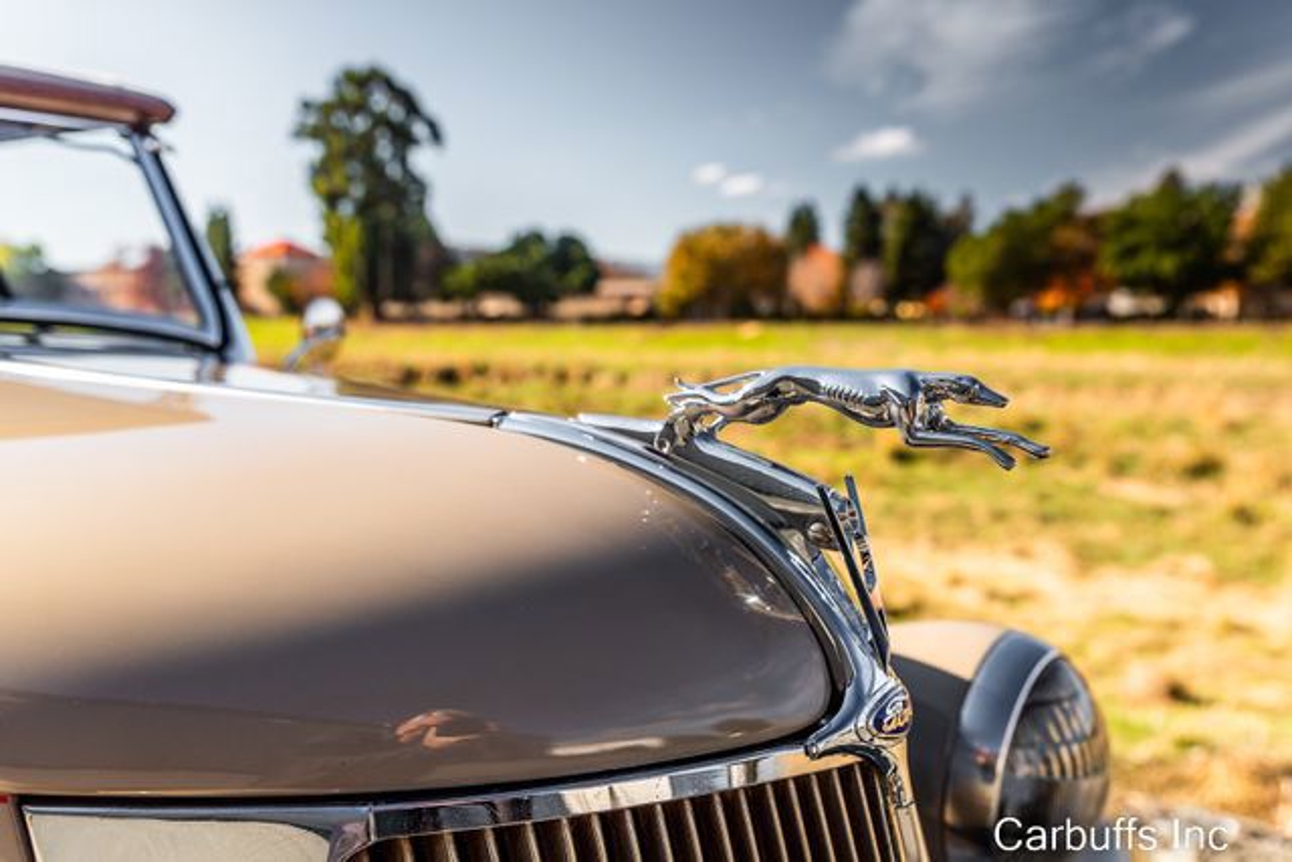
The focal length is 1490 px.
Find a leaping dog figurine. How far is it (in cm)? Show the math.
Location: (846, 398)
Endpoints: (669, 398), (1048, 447)
Size in the image = sqrt((1048 - 669)^2 + (447 - 398)^2) = 382 px
True size: about 19.0 cm
Depth = focal length * true size / size in the image = 1490 * 19.0 / 382 = 74.1 cm
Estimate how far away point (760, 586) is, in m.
0.734
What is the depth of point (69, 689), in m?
0.637
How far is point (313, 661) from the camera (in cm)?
65.2
